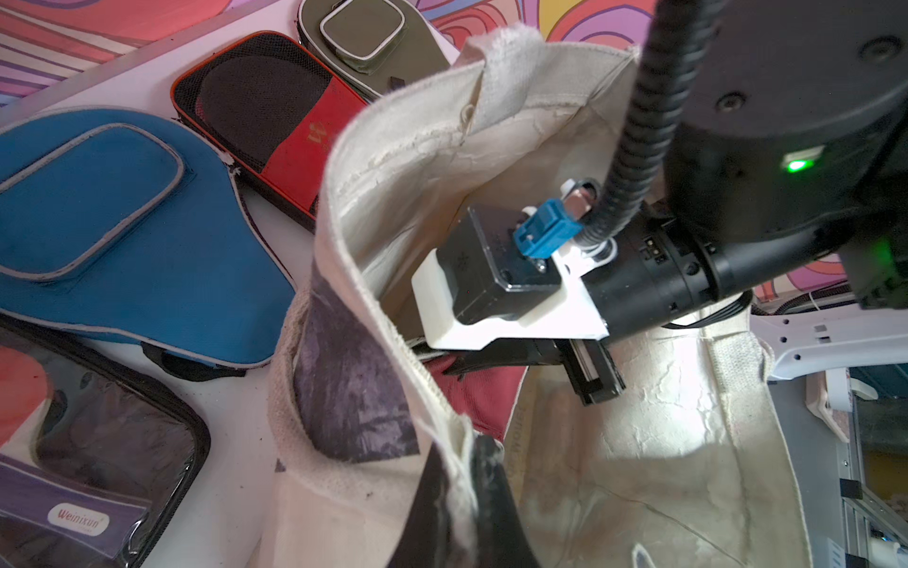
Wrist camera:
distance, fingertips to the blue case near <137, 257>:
0.340 m
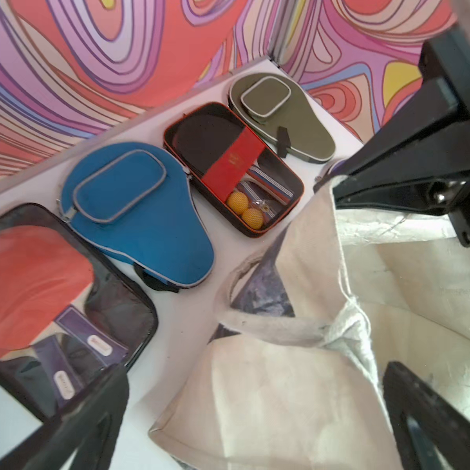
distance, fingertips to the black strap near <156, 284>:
0.356 m
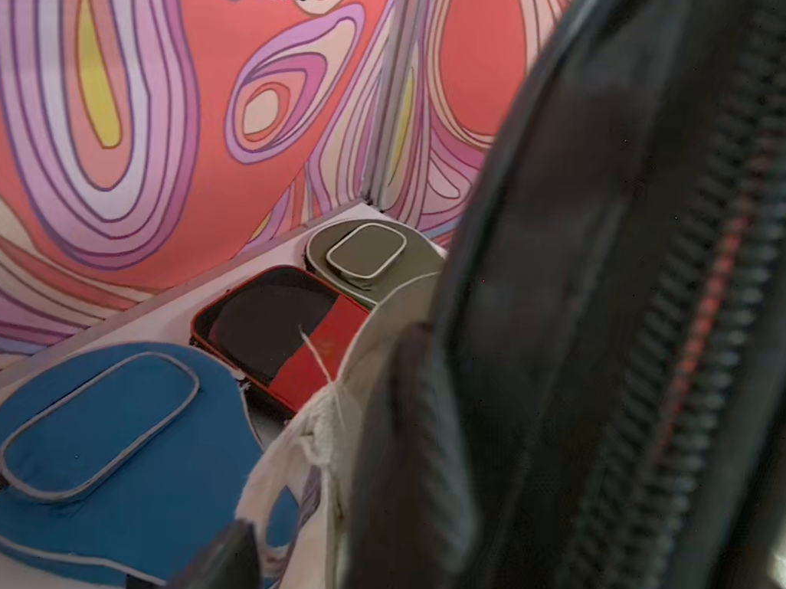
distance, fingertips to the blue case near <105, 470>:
0.436 m
